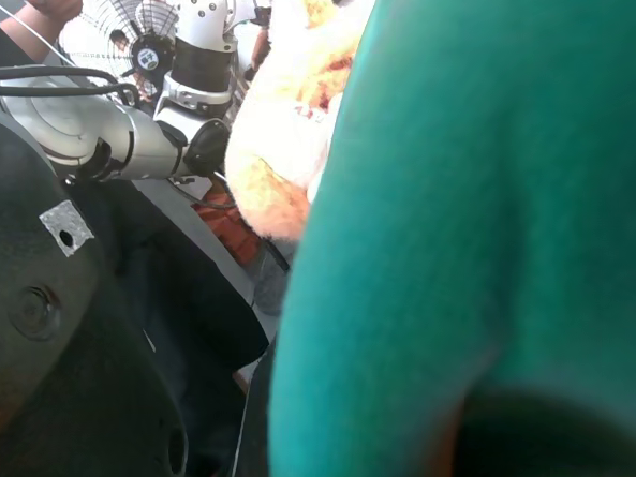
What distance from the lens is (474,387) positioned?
6.4cm

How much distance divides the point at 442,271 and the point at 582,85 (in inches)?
1.15

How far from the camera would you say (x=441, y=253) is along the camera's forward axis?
0.057 m

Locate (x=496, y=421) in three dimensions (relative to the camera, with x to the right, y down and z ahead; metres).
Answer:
(0.029, 0.029, 0.067)

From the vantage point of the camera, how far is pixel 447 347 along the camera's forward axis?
0.192ft

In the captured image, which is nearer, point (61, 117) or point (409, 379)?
point (409, 379)

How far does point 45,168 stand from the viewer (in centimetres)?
22.4

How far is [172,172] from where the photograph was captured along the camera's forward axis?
413mm

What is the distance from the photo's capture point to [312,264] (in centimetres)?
6.0

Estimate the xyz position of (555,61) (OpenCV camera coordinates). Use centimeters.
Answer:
(3.0, -2.3, 5.3)

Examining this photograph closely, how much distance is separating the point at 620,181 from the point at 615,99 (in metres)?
0.010

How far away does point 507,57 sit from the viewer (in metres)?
0.055

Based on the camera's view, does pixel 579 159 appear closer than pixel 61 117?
Yes

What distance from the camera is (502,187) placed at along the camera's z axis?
0.056 metres

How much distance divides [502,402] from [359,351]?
1.04 inches

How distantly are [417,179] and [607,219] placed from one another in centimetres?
2.5
